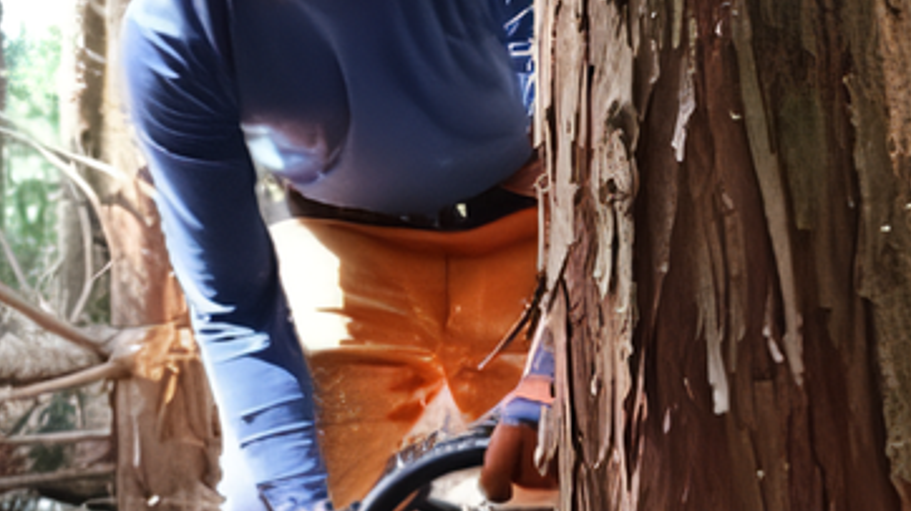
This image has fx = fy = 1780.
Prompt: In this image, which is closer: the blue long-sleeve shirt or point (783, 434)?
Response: Of the blue long-sleeve shirt and point (783, 434), the camera is closer to point (783, 434).

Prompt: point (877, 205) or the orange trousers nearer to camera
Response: Out of point (877, 205) and the orange trousers, closest to the camera is point (877, 205).

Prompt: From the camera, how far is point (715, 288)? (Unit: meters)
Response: Point (715, 288) sits 1.5 m from the camera.

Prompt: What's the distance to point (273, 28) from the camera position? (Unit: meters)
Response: Measured from the camera, point (273, 28) is 1.8 m away.

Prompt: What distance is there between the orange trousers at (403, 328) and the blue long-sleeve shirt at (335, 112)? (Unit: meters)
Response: Straight-line distance, the orange trousers at (403, 328) to the blue long-sleeve shirt at (335, 112): 0.3 m.

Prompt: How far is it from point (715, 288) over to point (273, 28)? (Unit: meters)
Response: From point (715, 288) to point (273, 28) it is 0.6 m.

